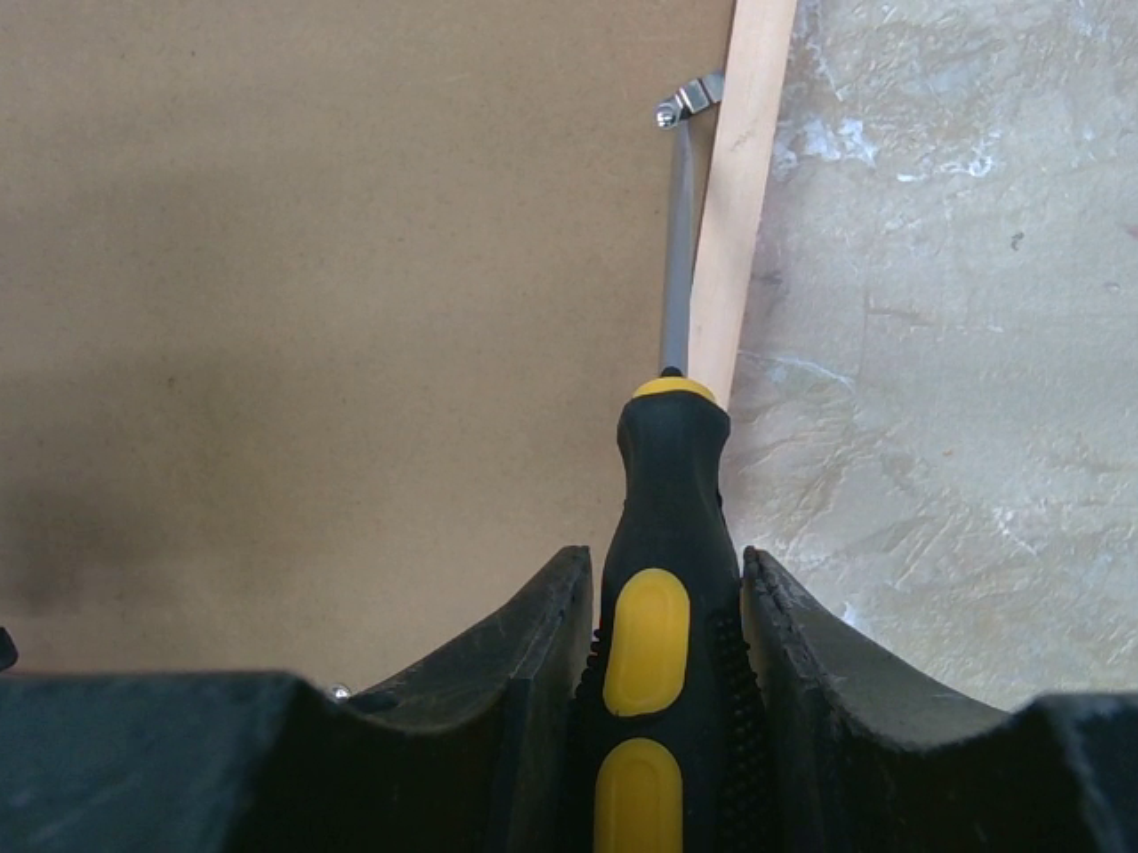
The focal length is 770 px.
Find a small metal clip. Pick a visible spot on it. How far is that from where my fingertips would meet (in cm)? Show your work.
Where the fingertips would meet: at (671, 574), depth: about 14.8 cm
Small metal clip: at (701, 93), depth: about 20.8 cm
Forward = object depth - fingertip depth = 20.8 - 14.8 = 6.0 cm
Right of the fingertips: about 0.7 cm
Down from the fingertips: about -11.9 cm
Straight-line distance = sqrt(forward^2 + right^2 + down^2) = sqrt(6.0^2 + 0.7^2 + (-11.9)^2) = 13.3 cm
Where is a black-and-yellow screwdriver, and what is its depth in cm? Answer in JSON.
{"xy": [669, 750], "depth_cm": 9.9}
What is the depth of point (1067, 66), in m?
0.208
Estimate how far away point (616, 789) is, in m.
0.097
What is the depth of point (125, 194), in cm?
22.4
